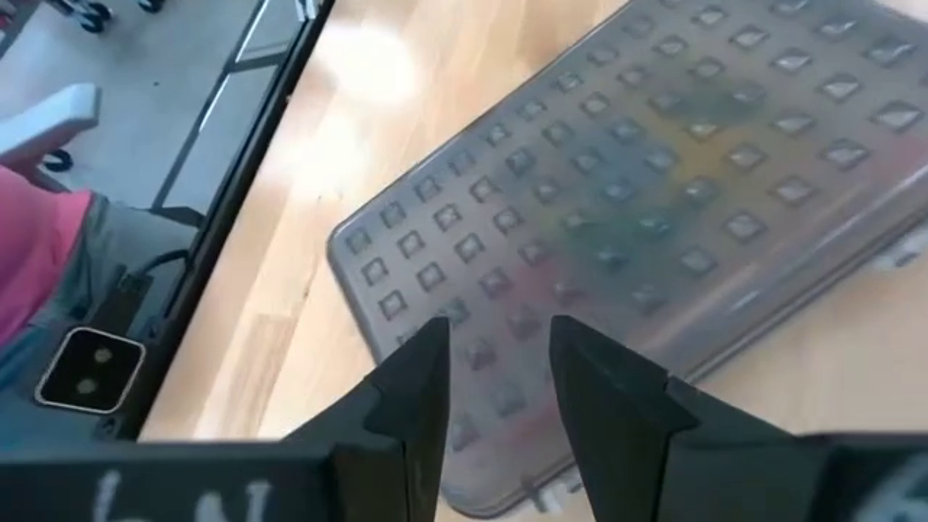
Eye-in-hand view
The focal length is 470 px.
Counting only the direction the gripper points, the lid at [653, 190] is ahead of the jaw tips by 2.0 inches.
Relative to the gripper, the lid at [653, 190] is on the right.
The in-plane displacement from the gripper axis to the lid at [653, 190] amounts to 1.9 inches right and 0.9 inches up.
